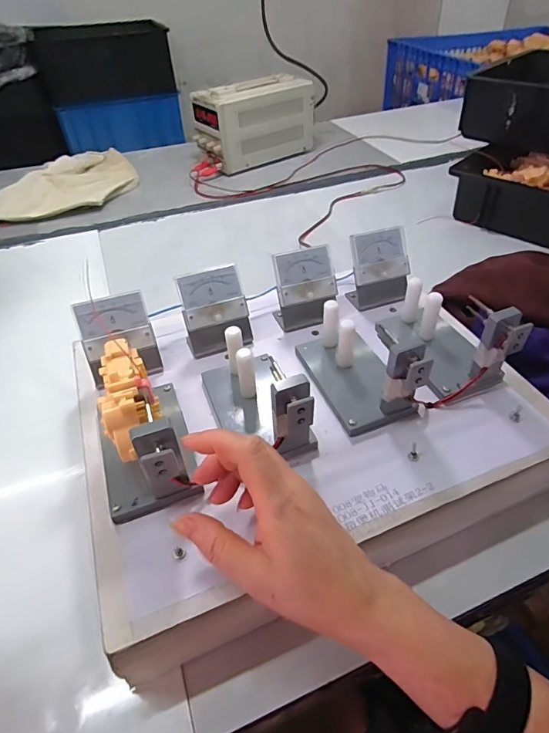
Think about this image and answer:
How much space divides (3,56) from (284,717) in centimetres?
208.3

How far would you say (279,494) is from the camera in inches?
10.35

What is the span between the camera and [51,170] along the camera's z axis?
3.098ft

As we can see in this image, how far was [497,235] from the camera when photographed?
2.511ft

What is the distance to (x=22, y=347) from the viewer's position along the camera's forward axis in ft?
2.028

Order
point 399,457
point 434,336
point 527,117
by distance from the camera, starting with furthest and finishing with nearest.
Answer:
point 527,117 > point 434,336 > point 399,457

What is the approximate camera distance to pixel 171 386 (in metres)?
0.424

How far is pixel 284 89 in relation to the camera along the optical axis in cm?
96.7

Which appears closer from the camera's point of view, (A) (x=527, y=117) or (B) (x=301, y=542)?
(B) (x=301, y=542)

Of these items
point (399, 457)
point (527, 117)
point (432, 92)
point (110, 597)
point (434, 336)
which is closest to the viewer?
point (110, 597)

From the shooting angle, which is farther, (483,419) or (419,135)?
(419,135)

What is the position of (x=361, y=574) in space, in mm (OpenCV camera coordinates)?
(51, 122, 262)

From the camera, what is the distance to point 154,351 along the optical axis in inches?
17.49

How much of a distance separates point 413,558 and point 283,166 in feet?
3.057

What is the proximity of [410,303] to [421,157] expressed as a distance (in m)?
0.732

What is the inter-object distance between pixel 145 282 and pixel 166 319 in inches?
8.51

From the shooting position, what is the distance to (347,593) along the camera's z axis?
0.831ft

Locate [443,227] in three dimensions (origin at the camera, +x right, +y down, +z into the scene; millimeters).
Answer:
(314, -258, 810)

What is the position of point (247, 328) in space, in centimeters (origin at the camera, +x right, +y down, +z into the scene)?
(-2.9, -4.0, 46.9)

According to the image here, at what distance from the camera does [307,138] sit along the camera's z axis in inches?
41.89

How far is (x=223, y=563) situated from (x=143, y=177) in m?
0.948

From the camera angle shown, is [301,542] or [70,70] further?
[70,70]

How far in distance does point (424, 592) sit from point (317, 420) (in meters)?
0.159
